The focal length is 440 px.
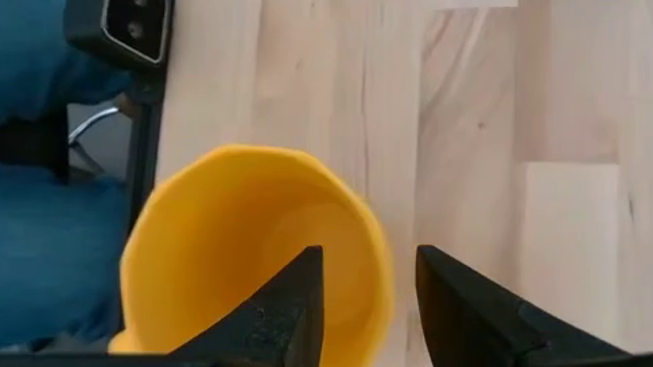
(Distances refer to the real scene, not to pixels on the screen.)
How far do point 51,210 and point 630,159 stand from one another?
1.524ft

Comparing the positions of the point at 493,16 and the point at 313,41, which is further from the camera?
the point at 313,41

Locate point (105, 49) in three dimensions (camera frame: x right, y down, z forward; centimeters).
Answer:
(-11.1, -6.8, 22.1)

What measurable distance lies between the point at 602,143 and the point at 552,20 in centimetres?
6.5

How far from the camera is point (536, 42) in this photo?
0.21 meters

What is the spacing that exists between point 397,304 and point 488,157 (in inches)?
3.33

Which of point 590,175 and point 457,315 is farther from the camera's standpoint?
point 590,175

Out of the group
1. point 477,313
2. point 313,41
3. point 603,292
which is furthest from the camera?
point 313,41

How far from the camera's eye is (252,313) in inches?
2.75

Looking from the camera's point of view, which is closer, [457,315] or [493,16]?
[457,315]

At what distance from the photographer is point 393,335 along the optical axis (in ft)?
0.70

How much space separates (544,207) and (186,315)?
165 mm

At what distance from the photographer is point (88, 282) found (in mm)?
411

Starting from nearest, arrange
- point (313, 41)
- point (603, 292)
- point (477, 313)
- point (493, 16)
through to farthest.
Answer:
point (477, 313) → point (603, 292) → point (493, 16) → point (313, 41)

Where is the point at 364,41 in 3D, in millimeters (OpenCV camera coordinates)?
(20, -76, 234)

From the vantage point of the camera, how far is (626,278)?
19.4cm

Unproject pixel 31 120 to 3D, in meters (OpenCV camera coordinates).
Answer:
(-0.323, -0.069, 0.482)

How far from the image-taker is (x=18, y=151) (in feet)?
1.60

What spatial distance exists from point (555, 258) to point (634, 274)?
3.4 centimetres

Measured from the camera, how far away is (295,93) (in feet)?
0.79

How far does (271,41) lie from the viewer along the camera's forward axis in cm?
24.6

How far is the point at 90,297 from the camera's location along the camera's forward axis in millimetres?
413

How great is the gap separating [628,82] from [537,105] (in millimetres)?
41
